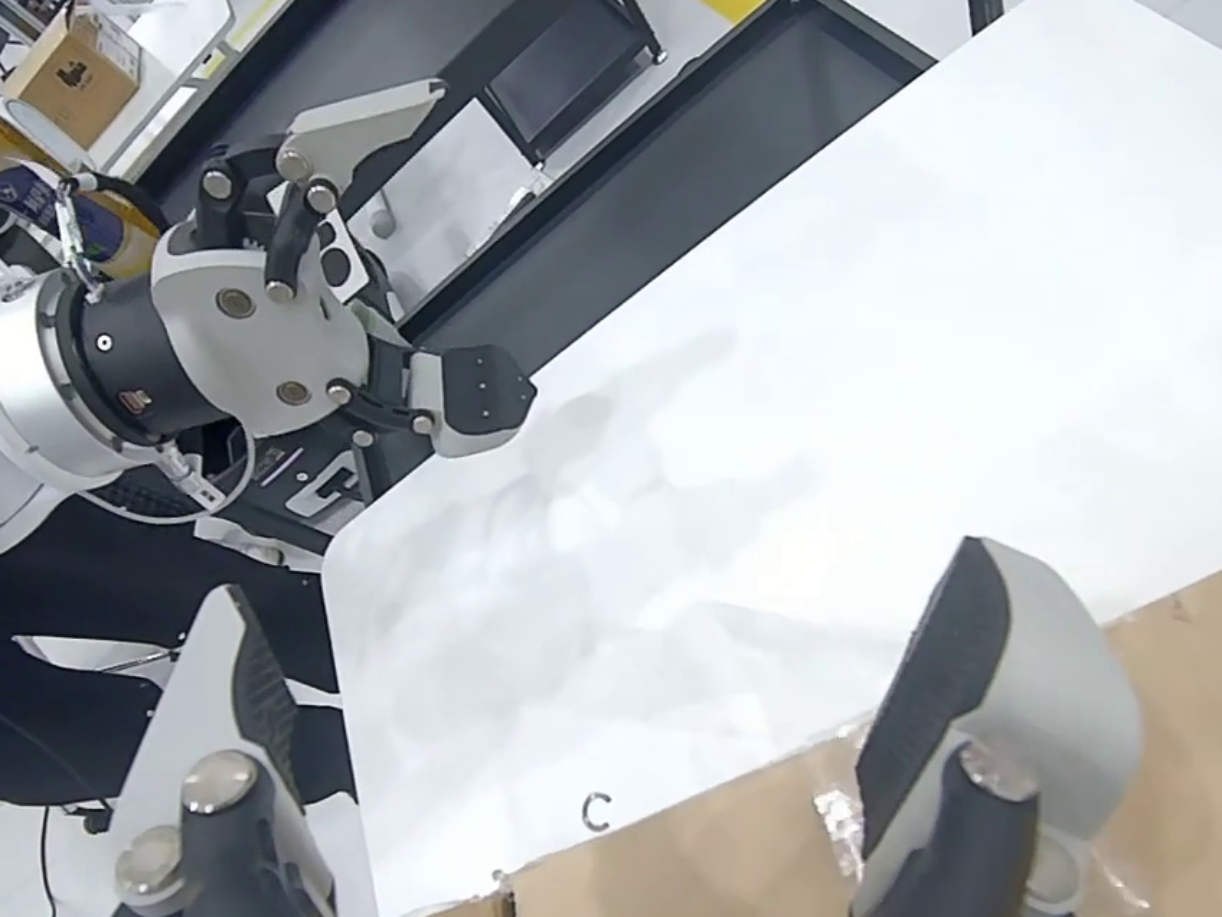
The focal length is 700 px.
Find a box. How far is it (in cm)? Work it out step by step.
Position in the image: (82, 71)
Edges: (36, 42), (126, 105)
Size in pixels = √((126 − 36)² + (105 − 42)²) = 110 px
Real size ≈ 17.2 cm
Depth = focal length × real size ÷ size in pixels = 700 × 17.2 ÷ 110 = 109.5 cm
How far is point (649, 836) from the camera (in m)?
0.154
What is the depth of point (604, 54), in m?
1.196
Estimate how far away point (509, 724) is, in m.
0.377
